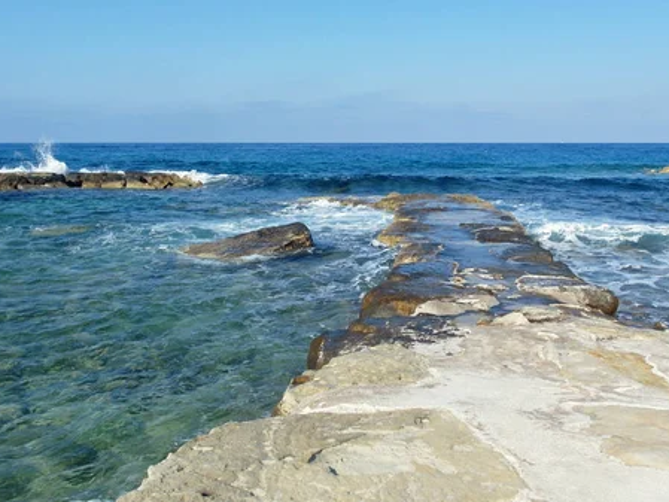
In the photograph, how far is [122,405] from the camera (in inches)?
251

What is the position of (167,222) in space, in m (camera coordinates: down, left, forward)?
(-0.84, 4.97, 19.54)

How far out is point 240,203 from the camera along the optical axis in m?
25.7

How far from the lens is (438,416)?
14.0 feet

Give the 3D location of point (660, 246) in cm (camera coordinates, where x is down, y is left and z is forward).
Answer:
(-11, -766, 1531)

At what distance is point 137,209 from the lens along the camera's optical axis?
22915 mm

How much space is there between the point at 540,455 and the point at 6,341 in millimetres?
6925

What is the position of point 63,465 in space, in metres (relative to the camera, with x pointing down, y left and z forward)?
(1.71, 2.16, 5.22)

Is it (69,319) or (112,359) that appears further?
(69,319)

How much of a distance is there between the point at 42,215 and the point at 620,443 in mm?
20496

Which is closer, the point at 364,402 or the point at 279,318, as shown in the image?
the point at 364,402

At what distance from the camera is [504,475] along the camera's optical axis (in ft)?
11.5

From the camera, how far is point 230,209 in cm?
2348

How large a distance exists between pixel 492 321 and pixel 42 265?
31.4 feet

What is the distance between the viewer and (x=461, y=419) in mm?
4232

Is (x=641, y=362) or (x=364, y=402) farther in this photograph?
(x=641, y=362)

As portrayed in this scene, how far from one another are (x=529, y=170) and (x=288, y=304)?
43.0 metres

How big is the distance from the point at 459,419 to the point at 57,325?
21.5ft

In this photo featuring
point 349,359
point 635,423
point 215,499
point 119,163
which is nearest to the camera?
point 215,499

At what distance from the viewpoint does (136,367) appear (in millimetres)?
7444

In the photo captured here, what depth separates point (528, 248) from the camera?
462 inches

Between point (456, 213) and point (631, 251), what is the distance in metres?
4.30

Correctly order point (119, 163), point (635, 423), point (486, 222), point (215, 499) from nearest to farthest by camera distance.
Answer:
point (215, 499), point (635, 423), point (486, 222), point (119, 163)
